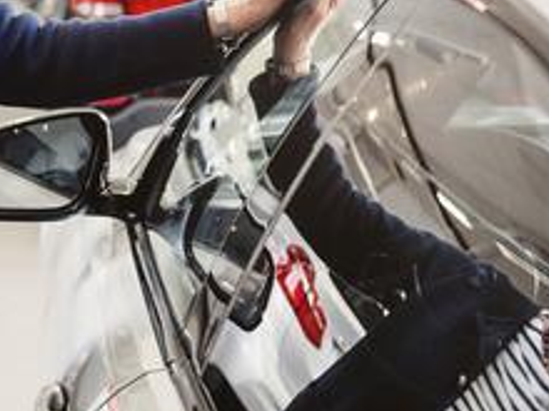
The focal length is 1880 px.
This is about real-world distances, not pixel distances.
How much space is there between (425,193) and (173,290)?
0.63 meters

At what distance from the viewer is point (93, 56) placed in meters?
1.98

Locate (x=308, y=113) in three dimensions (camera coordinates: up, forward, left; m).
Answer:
(0.08, 1.65, -0.03)

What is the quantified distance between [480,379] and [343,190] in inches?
14.9

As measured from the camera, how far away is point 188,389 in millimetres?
1600

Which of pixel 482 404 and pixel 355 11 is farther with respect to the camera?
pixel 355 11

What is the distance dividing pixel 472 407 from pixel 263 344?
402 millimetres

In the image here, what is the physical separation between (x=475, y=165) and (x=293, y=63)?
63cm

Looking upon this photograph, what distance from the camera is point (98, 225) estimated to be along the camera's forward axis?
2.44 meters

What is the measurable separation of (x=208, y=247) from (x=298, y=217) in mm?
291

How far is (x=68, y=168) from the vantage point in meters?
2.13

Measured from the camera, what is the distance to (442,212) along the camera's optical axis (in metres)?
1.25

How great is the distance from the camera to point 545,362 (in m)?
1.03

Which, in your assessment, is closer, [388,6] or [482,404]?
[482,404]

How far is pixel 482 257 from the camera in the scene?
45.7 inches

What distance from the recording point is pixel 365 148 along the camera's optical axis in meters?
1.44

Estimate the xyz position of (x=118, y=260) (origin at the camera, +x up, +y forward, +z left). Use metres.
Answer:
(-0.06, 2.19, 0.18)

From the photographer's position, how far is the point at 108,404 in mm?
1723

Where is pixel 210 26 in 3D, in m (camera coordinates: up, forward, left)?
(0.19, 1.98, 0.07)

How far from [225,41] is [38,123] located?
0.26m

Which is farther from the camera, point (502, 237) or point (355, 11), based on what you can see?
point (355, 11)
